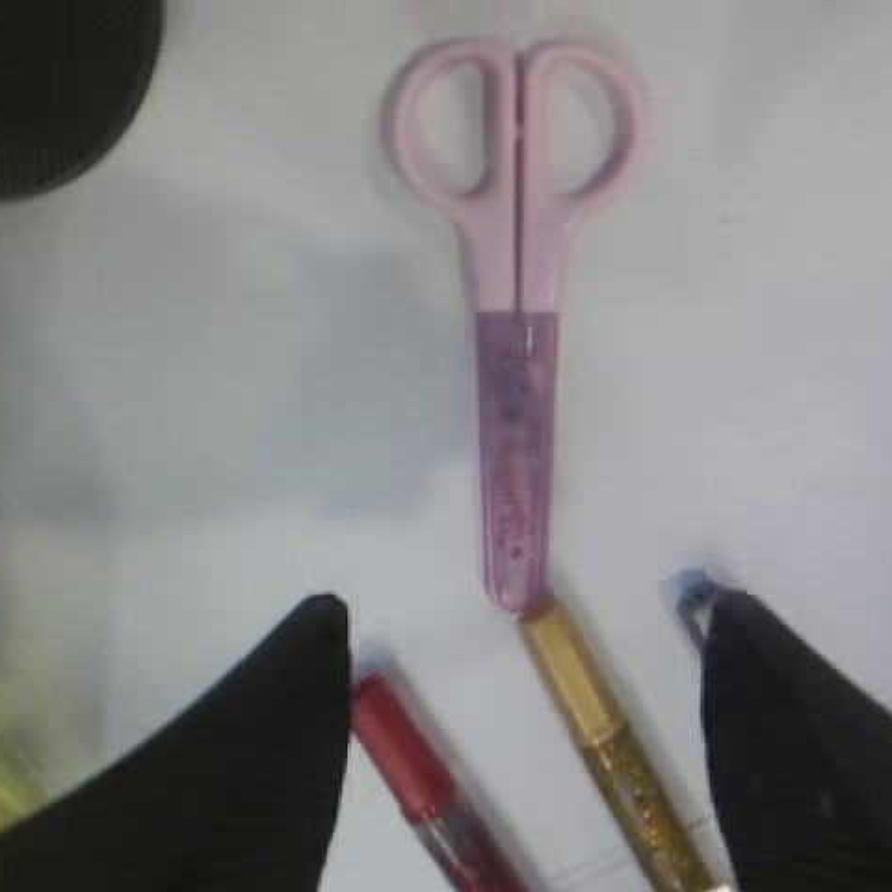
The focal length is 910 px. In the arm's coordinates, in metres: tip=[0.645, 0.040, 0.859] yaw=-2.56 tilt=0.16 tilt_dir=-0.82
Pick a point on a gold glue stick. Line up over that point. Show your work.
Gold glue stick: pixel (612, 753)
Spot straight below the gripper: (532, 478)
Error right in the image ≈ 0.019 m
Error up in the image ≈ -0.063 m
Image right, in the arm's axes = (cos(yaw), sin(yaw)) = (cos(-2.56), sin(-2.56)) = (-0.836, -0.549)
Image up, in the arm's axes = (-sin(yaw), cos(yaw)) = (0.549, -0.836)
Move = error right × image right + error up × image up = 0.019 × (-0.836, -0.549) + (-0.063) × (0.549, -0.836) = (-0.050, 0.042) m
Goal = tip + move = (0.645, 0.040) + (-0.050, 0.042) = (0.595, 0.082) m
Distance to move = √((-0.050)² + 0.042²) = 0.065 m
Lined up to begin with (within 0.02 m)? 0.065 ≥ 0.02, so no
